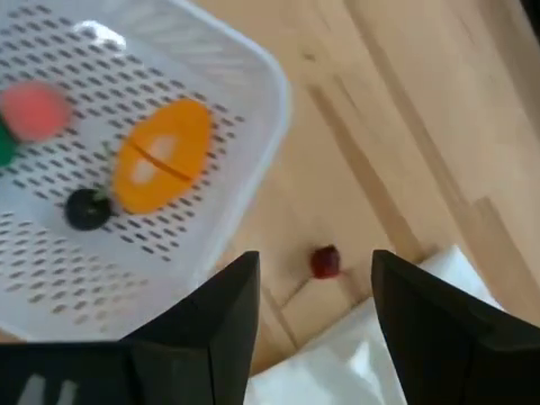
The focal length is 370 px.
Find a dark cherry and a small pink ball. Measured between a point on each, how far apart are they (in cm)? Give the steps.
Dark cherry: pixel (88, 207), depth ≈ 21.0 cm
Small pink ball: pixel (35, 108), depth ≈ 19.7 cm
Offset in the image plane ≈ 5.8 cm
Depth offset = 21.0 - 19.7 = 1.3 cm
Total distance = √(offset in the image plane² + depth offset²) = √(5.8² + 1.3²) = 5.9 cm
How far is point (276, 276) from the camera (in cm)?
23.9
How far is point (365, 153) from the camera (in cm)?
23.1
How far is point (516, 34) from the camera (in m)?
0.23
